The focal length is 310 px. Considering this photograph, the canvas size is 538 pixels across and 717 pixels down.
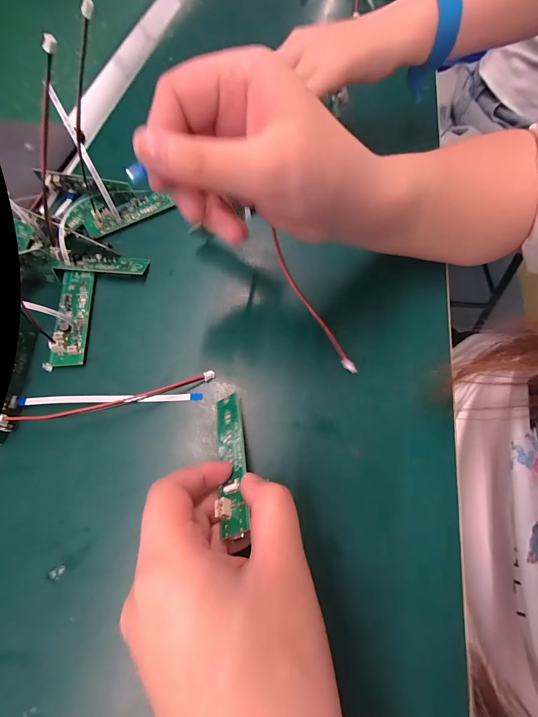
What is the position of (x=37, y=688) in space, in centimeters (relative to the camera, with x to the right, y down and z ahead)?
(-11.0, 15.7, 15.0)

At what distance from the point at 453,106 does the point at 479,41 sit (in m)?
0.486

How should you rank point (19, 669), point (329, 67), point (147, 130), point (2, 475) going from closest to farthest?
1. point (147, 130)
2. point (19, 669)
3. point (2, 475)
4. point (329, 67)

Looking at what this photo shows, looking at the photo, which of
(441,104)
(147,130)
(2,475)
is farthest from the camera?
(441,104)

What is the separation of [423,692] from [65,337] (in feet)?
0.939

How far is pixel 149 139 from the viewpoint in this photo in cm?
12.9

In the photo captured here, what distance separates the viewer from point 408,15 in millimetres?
251

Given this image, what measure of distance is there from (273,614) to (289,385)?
0.136 meters

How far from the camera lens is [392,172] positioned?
0.153 meters

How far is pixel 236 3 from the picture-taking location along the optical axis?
0.492 meters

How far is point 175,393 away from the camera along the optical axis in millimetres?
213

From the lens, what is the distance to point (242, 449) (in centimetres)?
17.7

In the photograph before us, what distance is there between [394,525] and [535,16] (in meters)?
0.417

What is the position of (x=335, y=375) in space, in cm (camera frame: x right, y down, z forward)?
(4.8, 1.2, 22.9)

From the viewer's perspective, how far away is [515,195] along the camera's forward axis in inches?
8.87

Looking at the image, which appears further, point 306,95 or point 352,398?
point 352,398

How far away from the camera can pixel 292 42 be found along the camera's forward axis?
25.6cm

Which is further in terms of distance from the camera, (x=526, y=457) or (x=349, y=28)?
(x=349, y=28)

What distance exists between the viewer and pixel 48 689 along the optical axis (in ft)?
0.492

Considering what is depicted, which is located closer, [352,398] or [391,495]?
[391,495]

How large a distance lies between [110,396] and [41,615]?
117 millimetres

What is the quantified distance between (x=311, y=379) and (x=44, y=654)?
20.6cm

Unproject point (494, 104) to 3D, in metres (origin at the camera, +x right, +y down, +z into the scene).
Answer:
(0.397, -0.447, 0.554)
